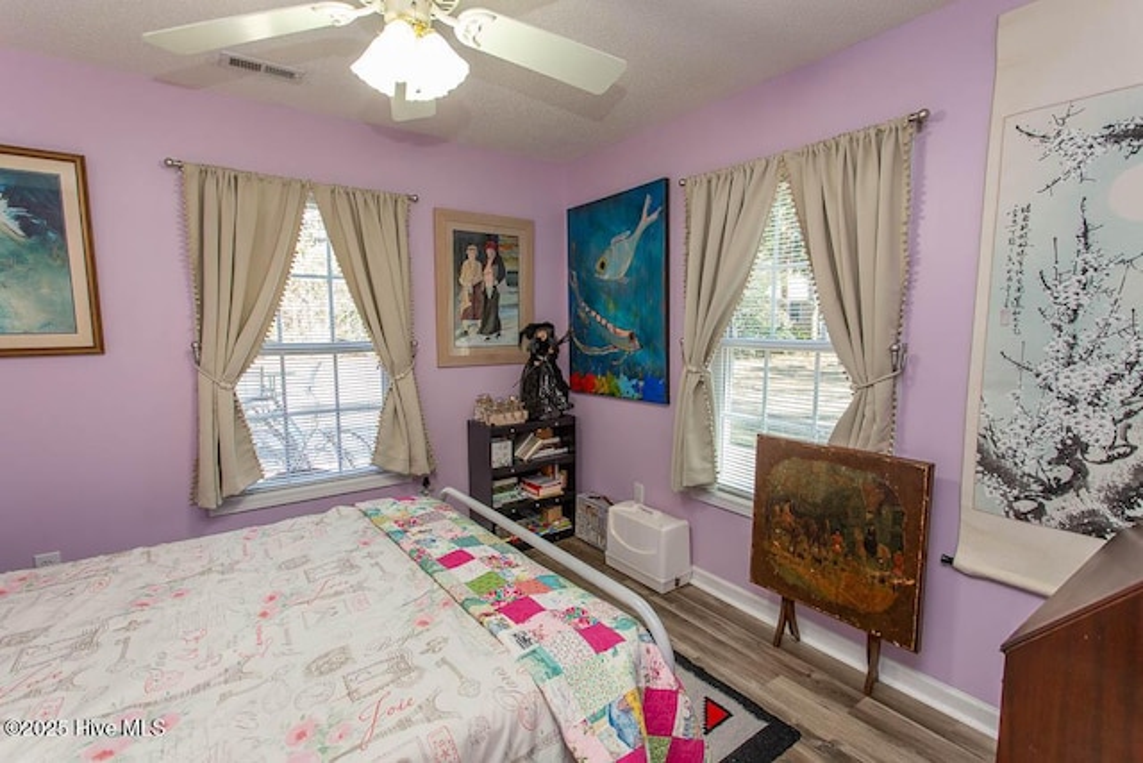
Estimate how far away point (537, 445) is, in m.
3.500
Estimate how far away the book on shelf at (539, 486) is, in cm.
352.9
